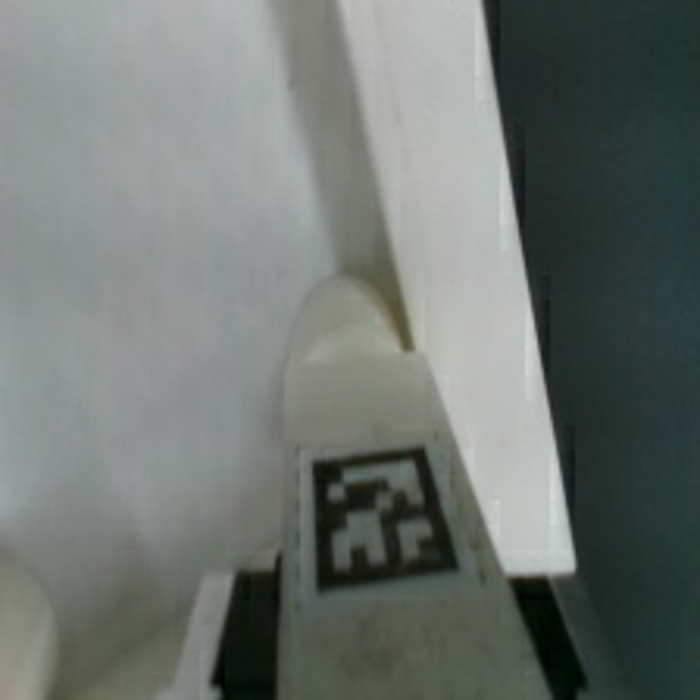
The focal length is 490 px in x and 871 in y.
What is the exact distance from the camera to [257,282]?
0.14 m

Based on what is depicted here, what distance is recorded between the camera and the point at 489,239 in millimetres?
113

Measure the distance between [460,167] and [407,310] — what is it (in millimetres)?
22

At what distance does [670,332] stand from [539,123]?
2.28 inches

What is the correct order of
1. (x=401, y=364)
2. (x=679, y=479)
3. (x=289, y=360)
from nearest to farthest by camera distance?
1. (x=401, y=364)
2. (x=289, y=360)
3. (x=679, y=479)

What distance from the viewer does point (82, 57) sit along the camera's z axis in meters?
0.12

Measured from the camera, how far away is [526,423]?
0.12 metres

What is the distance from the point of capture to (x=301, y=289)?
0.14 meters

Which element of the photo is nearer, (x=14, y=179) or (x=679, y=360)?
(x=14, y=179)

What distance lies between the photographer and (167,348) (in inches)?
5.51

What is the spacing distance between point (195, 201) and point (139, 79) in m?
0.02

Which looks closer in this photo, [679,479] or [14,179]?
[14,179]

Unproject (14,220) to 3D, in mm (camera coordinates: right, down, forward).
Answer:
(-90, -19, 131)

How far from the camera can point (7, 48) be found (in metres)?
0.12

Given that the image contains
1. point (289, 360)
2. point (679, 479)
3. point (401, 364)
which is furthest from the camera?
point (679, 479)

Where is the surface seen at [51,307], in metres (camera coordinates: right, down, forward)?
(-0.083, -0.006, 0.136)

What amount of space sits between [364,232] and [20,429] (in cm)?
10.3

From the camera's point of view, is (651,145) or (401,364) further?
(651,145)

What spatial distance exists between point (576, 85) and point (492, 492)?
0.07 metres

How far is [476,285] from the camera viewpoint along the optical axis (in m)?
0.12

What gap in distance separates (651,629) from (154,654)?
0.17 meters

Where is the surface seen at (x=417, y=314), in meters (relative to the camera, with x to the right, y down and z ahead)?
(0.015, -0.004, 0.116)

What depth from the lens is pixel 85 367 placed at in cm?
13.9
